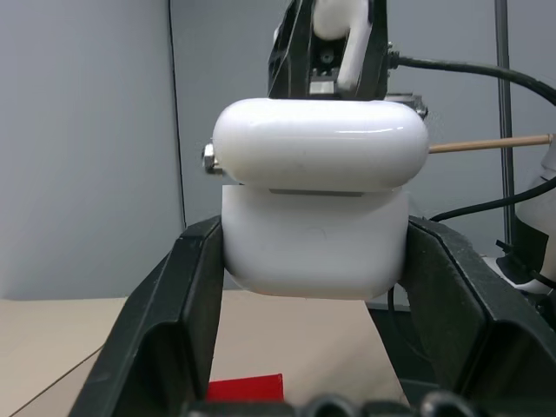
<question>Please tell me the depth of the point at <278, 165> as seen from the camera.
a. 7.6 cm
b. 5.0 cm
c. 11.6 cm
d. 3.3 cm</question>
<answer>a. 7.6 cm</answer>
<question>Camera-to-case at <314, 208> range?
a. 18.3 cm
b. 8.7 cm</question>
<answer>b. 8.7 cm</answer>
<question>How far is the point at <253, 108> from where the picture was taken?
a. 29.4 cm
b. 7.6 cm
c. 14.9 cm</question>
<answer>b. 7.6 cm</answer>
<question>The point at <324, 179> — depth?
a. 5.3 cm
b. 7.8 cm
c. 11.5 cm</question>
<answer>b. 7.8 cm</answer>
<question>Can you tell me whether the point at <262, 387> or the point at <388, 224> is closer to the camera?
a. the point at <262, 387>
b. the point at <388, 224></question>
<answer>b. the point at <388, 224></answer>
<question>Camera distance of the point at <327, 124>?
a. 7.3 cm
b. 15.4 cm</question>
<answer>a. 7.3 cm</answer>
